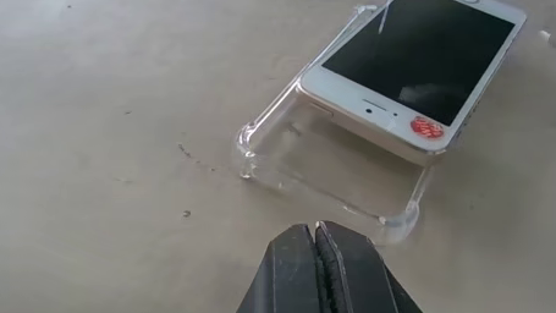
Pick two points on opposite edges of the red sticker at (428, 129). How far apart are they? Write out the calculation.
Actual span ≈ 1.1 cm
Endpoints: (411, 121), (442, 135)
Apparent span = sqrt((442 - 411)^2 + (135 - 121)^2) = 34 px
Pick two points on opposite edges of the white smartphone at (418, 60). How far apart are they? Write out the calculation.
Actual span ≈ 5.5 cm
Endpoints: (361, 26), (479, 97)
Apparent span = sqrt((479 - 361)^2 + (97 - 26)^2) = 138 px
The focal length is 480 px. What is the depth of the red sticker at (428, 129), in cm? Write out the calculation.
Depth = focal length * actual span / apparent span = 480 * 1.1 / 34 = 15.5 cm
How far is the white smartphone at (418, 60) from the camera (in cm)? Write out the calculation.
Depth = focal length * actual span / apparent span = 480 * 5.5 / 138 = 19.1 cm
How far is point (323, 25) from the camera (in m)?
0.218
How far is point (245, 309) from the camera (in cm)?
7.3
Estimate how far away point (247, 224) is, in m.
0.144
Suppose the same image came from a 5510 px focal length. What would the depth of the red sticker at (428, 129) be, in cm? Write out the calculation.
Depth = focal length * actual span / apparent span = 5510 * 1.1 / 34 = 178.3 cm
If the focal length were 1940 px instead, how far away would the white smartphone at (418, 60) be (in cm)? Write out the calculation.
Depth = focal length * actual span / apparent span = 1940 * 5.5 / 138 = 77.3 cm
